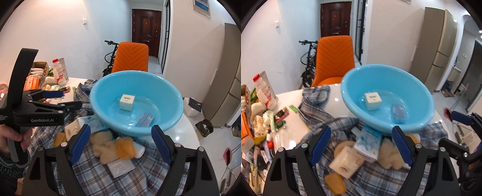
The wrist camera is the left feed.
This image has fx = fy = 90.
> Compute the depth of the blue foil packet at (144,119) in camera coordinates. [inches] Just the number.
12.6
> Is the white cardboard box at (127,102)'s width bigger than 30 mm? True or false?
true
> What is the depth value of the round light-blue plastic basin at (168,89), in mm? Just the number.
315
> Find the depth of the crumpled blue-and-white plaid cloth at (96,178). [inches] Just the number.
7.3
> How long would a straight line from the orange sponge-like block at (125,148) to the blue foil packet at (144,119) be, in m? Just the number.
0.140
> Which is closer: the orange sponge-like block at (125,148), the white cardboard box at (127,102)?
orange sponge-like block
